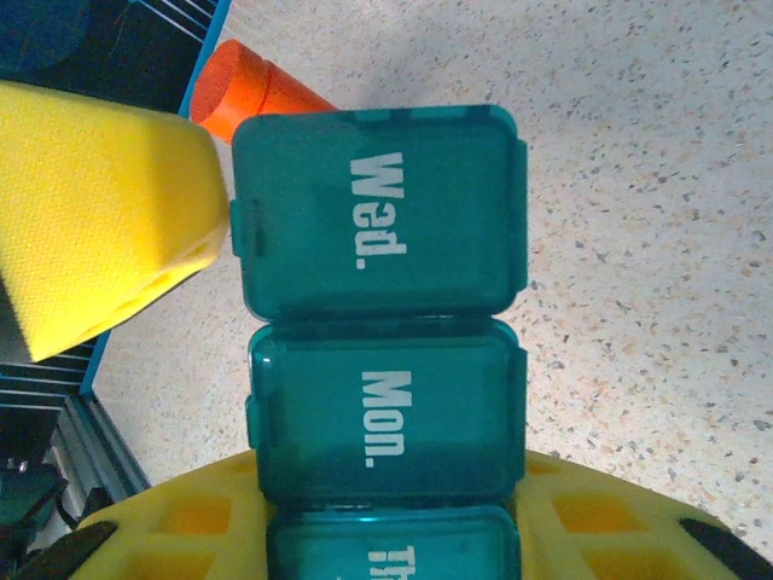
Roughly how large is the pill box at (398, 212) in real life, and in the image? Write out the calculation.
True size ≈ 4.0 cm
Edges: (232, 216), (524, 209)
Size in the image = √((524 − 232)² + (216 − 209)²) = 292 px
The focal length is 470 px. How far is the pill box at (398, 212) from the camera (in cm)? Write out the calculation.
Distance from the camera = focal length × true size / size in the image = 470 × 4.0 / 292 = 6.4 cm
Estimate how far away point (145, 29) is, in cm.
60.2
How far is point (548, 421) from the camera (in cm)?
19.9
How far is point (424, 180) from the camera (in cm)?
6.3
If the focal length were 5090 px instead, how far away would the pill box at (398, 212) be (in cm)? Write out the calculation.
Distance from the camera = focal length × true size / size in the image = 5090 × 4.0 / 292 = 69.7 cm
